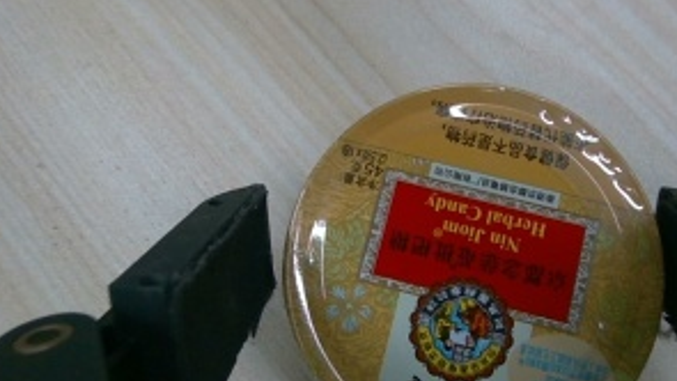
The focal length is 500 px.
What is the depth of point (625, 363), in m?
0.08
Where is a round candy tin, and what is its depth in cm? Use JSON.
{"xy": [473, 258], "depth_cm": 9.0}
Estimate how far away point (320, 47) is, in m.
0.12
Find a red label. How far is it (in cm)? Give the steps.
Pixel: (453, 235)
Edge pixels: (383, 227), (577, 275)
Apparent size = √((577 - 383)² + (275 - 227)²) = 200 px
Physical size ≈ 3.6 cm
Distance from the camera = focal length · physical size / apparent size = 500 · 3.6 / 200 = 9.0 cm
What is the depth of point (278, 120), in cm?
11.8
